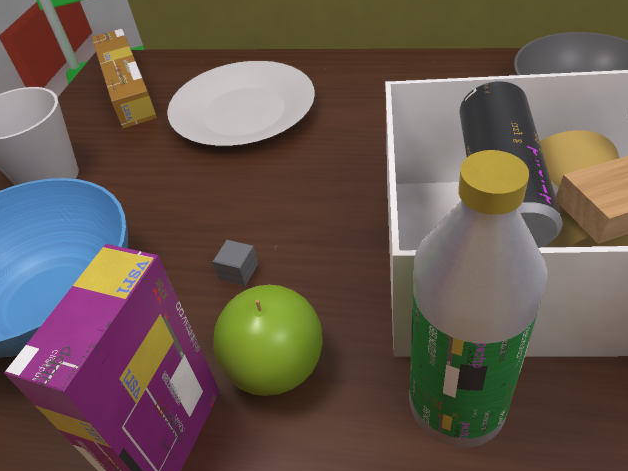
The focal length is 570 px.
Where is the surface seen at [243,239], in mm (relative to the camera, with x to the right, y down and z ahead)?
(-67, 4, 546)

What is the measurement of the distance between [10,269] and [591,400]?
1.652ft

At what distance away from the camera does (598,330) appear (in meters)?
0.402

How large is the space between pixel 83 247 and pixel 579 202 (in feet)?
1.420

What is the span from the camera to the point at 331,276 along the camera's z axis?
504mm

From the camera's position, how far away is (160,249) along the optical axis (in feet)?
1.800

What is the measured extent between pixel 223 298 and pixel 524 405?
25.6cm

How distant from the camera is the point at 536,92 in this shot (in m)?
0.484

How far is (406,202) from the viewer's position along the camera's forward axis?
553mm

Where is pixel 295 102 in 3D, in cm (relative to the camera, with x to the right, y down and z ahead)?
(-2.2, -15.9, 67.7)

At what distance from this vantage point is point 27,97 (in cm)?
61.2

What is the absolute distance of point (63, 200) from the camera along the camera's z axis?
21.21 inches

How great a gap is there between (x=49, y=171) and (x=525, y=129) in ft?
1.543

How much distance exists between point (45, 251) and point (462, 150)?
408 millimetres

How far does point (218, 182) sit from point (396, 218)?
281mm

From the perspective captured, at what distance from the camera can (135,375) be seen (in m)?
0.325

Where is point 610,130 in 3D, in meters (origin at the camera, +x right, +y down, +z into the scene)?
(0.269, -0.095, 0.508)

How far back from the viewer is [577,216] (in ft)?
1.328
